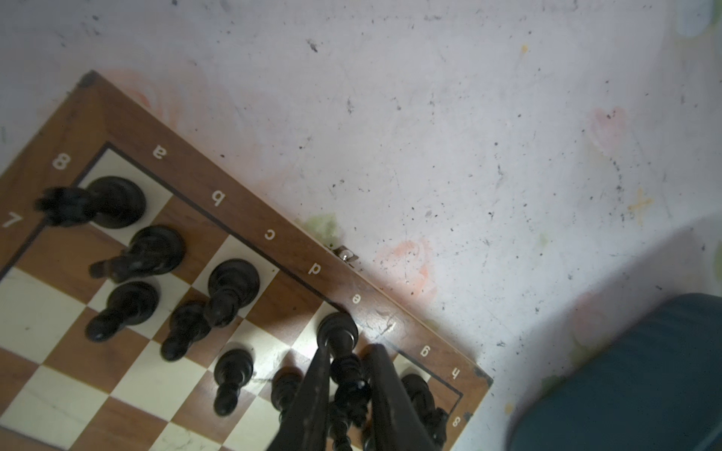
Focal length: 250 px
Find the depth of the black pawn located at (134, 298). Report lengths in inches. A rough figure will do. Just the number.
4

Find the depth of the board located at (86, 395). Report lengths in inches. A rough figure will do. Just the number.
4

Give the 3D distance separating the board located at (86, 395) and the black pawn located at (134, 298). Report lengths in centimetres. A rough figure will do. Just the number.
5

